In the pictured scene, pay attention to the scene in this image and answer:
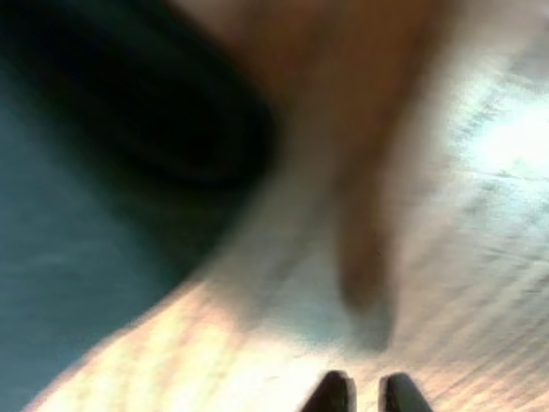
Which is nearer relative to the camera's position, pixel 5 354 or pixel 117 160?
pixel 117 160

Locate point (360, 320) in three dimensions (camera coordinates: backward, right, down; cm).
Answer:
(-9.7, 1.6, 2.1)

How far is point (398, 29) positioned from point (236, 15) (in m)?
0.02

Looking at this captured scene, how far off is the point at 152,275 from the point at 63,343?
0.102 ft

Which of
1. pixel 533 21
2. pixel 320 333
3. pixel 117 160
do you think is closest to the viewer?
pixel 533 21

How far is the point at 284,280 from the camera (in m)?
0.09

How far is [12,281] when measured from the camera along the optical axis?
0.10 meters

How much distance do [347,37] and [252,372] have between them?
77 mm

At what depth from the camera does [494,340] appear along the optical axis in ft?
0.31

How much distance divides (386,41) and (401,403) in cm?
5.2

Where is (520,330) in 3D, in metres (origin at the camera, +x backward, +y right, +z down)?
(-0.091, 0.046, 0.023)

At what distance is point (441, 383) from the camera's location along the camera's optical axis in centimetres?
10.6

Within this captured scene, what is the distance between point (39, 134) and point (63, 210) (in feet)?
0.04

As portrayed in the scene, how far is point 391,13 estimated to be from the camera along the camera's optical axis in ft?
0.19

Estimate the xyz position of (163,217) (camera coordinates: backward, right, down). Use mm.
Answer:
(-84, -16, 2)

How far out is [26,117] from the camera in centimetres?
7.6

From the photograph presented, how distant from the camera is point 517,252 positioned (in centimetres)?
7.9

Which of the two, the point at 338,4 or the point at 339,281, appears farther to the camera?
the point at 339,281

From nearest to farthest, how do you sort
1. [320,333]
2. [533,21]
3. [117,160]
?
[533,21]
[117,160]
[320,333]

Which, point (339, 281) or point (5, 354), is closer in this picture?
point (339, 281)

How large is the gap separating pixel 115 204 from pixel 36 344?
0.05 meters

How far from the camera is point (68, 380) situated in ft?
0.40

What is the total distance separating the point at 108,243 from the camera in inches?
3.52
